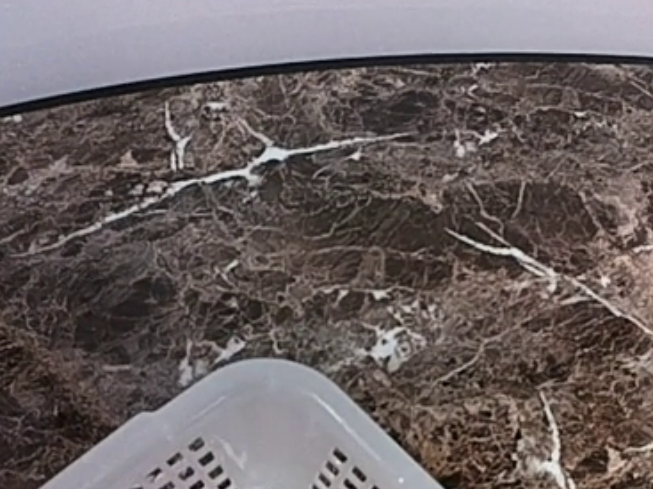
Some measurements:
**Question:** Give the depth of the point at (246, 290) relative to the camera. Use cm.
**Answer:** 36.8 centimeters

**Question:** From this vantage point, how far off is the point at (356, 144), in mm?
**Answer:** 438 millimeters

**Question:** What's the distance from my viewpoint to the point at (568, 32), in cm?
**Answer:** 52.9 centimeters

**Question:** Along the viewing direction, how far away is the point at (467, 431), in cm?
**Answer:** 32.4 centimeters

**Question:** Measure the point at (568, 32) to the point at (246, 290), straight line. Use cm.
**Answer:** 39.5 centimeters

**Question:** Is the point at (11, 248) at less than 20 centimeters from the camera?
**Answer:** Nope

